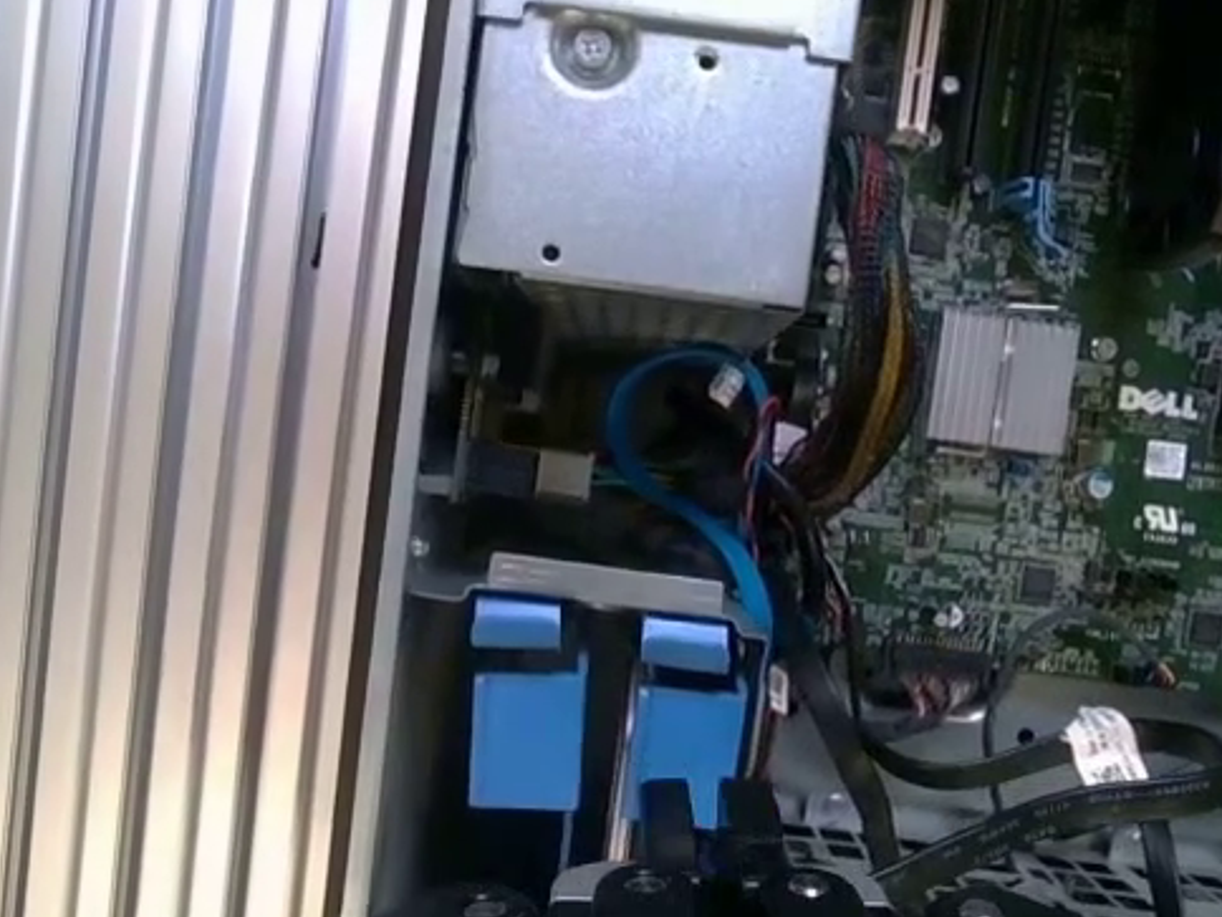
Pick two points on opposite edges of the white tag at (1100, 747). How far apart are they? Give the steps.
Real span ≈ 1.4 cm
Edges: (1073, 757), (1136, 736)
Span in pixels = √((1136 - 1073)² + (757 - 736)²) = 66 px
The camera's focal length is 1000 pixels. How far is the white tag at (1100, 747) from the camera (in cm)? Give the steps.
Depth = focal length × real span / span in pixels = 1000 × 1.4 / 66 = 21.2 cm
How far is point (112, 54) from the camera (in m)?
0.334
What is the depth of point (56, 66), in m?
0.334
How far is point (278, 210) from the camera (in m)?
0.338
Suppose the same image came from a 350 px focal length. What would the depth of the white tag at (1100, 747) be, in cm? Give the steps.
Depth = focal length × real span / span in pixels = 350 × 1.4 / 66 = 7.4 cm
